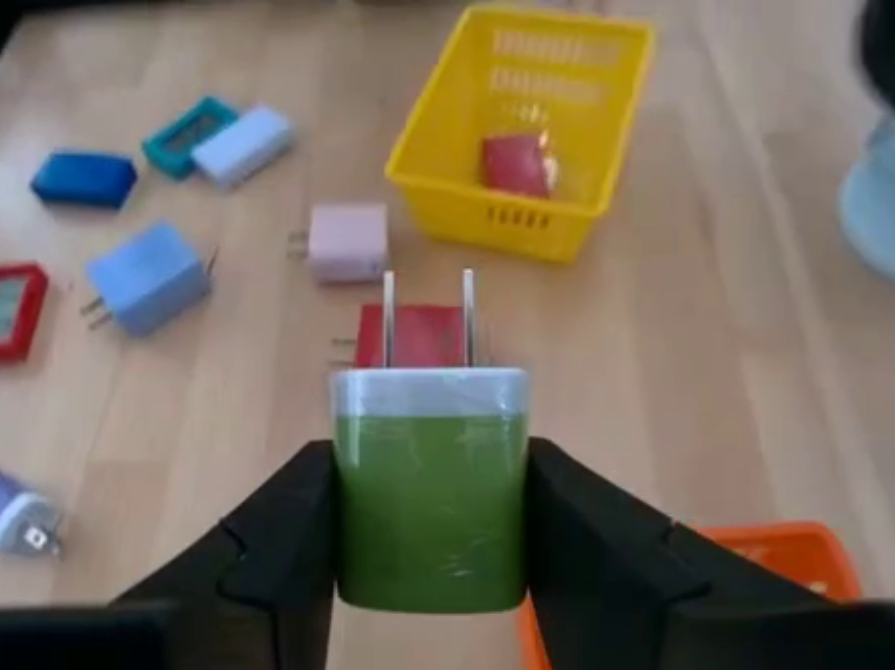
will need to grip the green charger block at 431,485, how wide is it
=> About 2.5 centimeters.
